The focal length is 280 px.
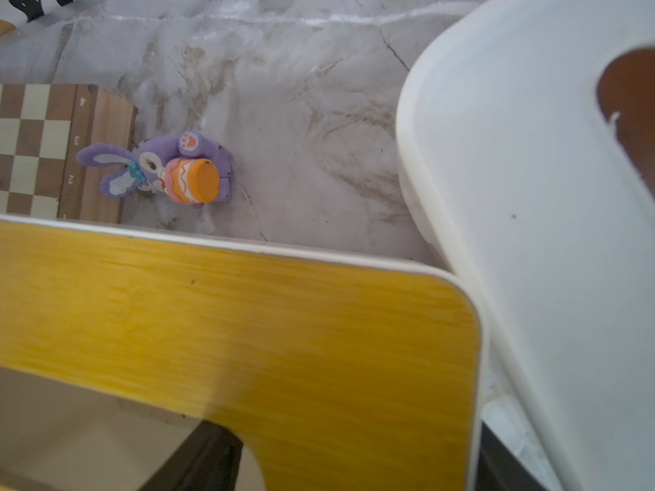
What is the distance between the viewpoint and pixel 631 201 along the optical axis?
0.211 feet

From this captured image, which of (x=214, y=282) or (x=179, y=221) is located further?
(x=179, y=221)

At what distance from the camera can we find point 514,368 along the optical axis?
6.8 centimetres

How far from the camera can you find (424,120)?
77mm

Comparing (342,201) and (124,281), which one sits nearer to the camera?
(124,281)

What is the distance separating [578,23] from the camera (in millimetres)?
69

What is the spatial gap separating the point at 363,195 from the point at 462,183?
0.097m

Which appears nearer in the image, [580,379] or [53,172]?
[580,379]

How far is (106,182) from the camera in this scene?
0.642 ft

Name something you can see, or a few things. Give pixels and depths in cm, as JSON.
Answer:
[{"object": "white-lidded tissue box", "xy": [550, 254], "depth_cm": 6.8}]

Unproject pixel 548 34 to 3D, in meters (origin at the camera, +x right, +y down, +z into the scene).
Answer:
(0.059, -0.053, 0.070)

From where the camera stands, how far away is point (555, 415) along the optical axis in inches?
2.56

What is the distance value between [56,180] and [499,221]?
0.268m

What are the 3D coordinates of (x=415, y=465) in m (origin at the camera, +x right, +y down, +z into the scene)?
(0.021, 0.048, 0.063)

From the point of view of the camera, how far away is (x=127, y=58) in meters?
0.228

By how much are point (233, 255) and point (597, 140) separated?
99mm

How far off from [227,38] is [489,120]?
0.674ft

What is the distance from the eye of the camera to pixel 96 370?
0.089 m
